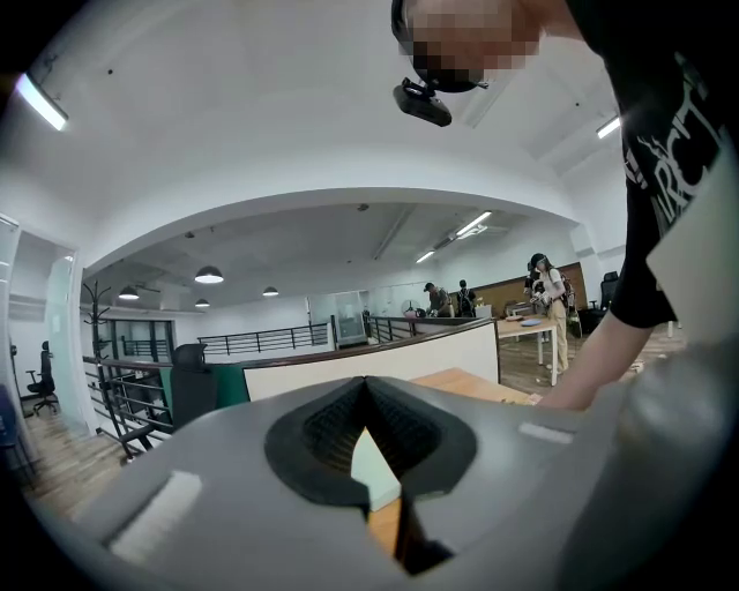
Q: Estimate, in the real 3D scene, the distance from the spot at pixel (443,182) to the spot at pixel (256,381). Reply in plain English.
A: I'd say 211.2 centimeters.
Q: How far is it from the spot at pixel (247,152) over to the spot at pixel (465,199)? Reply in plain English.
A: I'd say 205.1 centimeters.
Q: What's the straight distance from the spot at pixel (367,196) over to the spot at pixel (405,354)? Reply in plain English.
A: About 122.9 centimeters.
Q: Is the spot at pixel (247,152) less than 200 centimeters away from where the picture was taken? Yes or no?
A: yes
